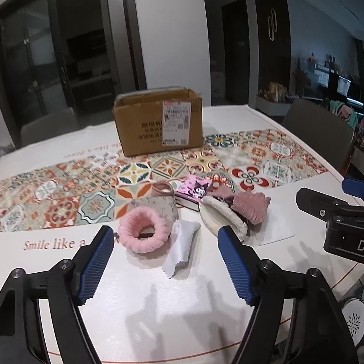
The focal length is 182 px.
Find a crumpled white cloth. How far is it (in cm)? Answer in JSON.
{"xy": [181, 246], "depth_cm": 24.2}
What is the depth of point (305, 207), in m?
0.109
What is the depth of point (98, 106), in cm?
312.9
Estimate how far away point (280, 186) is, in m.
0.360
